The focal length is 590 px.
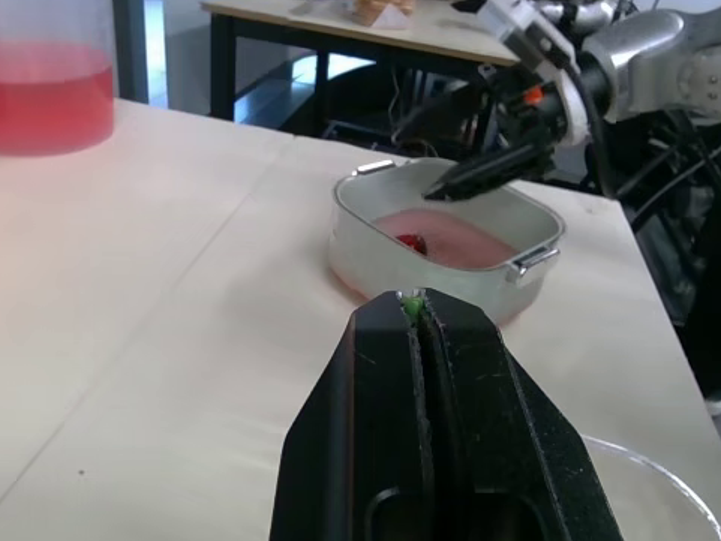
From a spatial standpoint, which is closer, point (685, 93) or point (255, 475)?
point (255, 475)

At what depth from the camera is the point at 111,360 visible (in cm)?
36.4

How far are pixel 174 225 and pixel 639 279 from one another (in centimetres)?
42.1

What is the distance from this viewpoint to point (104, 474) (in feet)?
0.971

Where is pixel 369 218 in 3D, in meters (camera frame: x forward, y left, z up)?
(0.494, -0.008, 0.043)

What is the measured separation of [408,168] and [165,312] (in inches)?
8.98

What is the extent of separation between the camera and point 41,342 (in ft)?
1.209

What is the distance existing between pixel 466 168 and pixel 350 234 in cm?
9.3

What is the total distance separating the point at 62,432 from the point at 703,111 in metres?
0.429

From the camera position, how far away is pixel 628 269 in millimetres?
560

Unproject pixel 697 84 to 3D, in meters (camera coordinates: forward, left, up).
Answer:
(0.366, -0.210, 0.115)

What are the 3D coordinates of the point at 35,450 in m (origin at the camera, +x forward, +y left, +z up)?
(0.301, 0.168, -0.093)

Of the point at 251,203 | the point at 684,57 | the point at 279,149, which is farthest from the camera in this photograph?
the point at 279,149

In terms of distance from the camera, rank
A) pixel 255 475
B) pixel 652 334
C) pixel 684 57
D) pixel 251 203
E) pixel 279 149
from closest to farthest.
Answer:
pixel 255 475
pixel 684 57
pixel 652 334
pixel 251 203
pixel 279 149

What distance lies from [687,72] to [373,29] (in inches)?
39.40

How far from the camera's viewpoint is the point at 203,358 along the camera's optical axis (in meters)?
0.377

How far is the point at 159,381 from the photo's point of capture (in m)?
0.355

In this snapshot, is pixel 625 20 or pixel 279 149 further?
pixel 279 149

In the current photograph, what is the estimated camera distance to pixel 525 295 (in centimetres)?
42.9

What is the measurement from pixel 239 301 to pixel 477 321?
1.206ft

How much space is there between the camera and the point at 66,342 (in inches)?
14.64

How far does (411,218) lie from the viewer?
51.2 cm
